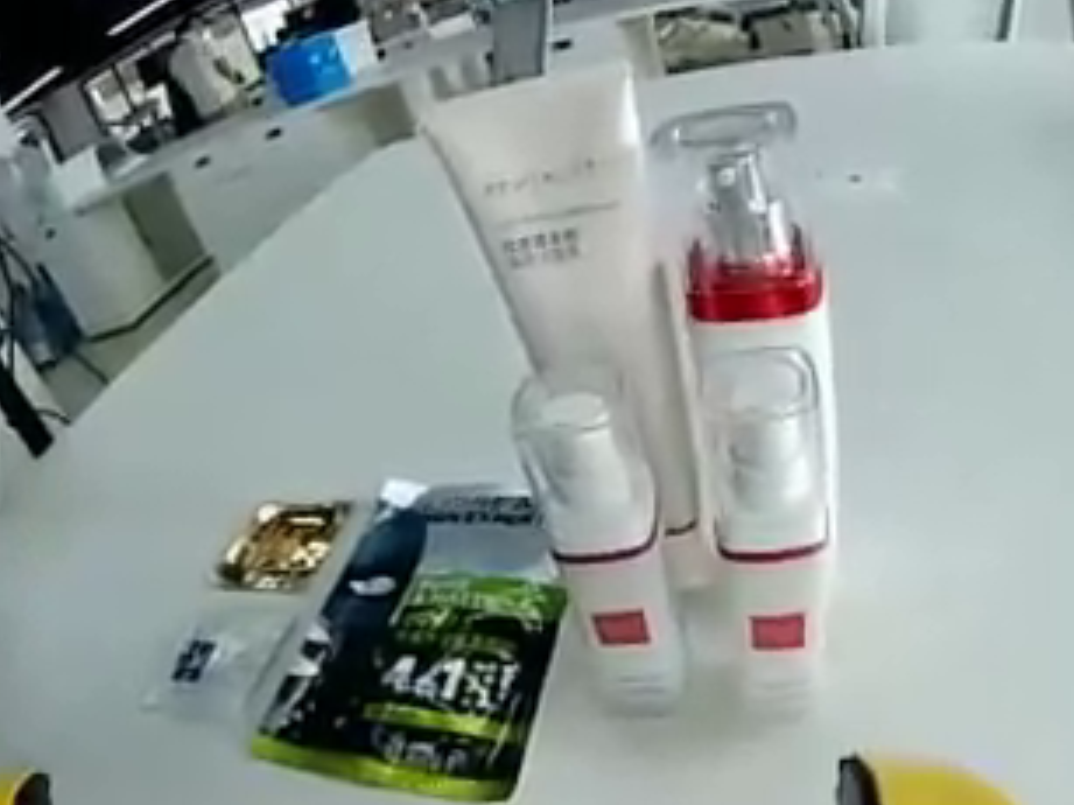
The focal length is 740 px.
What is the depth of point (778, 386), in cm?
14.9
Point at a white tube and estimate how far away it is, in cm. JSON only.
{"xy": [543, 155], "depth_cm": 18.5}
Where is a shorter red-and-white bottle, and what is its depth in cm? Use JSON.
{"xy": [582, 460], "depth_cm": 16.9}
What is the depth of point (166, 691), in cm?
31.8
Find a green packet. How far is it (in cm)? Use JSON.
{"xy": [414, 687], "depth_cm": 26.9}
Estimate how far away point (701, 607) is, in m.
0.25
